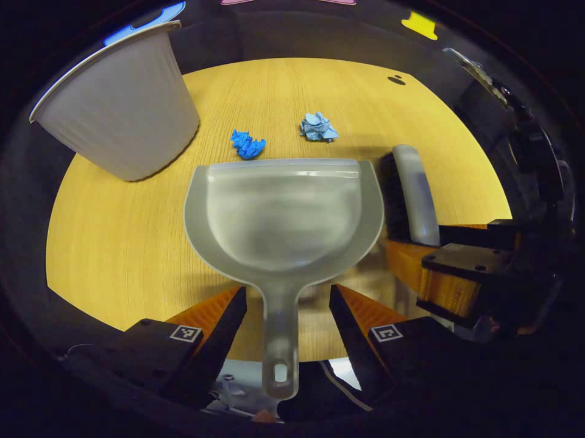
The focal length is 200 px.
- Range to the grey dustpan at <284, 213>, in cm? Round it.
- 18 centimetres
